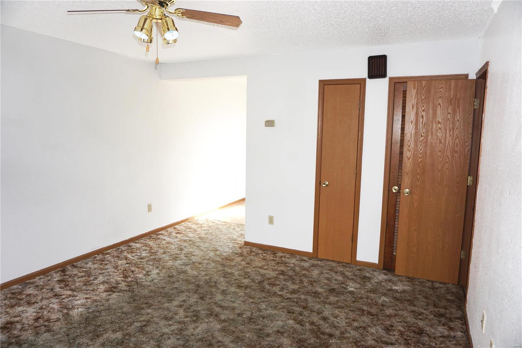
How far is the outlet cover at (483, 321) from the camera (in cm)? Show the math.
Opposite edges: (483, 311), (482, 332)
Actual size ≈ 12.9 cm
Apparent size = √((483 − 482)² + (332 − 311)²) = 21 px
Focal length ≈ 350 px
Distance = focal length × actual size ÷ apparent size = 350 × 12.9 ÷ 21 = 215.0 cm
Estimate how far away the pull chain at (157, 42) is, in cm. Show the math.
Opposite edges: (156, 26), (156, 64)
Actual size ≈ 23.4 cm
Apparent size = 64 − 26 = 38 px
Distance = focal length × actual size ÷ apparent size = 350 × 23.4 ÷ 38 = 215.5 cm
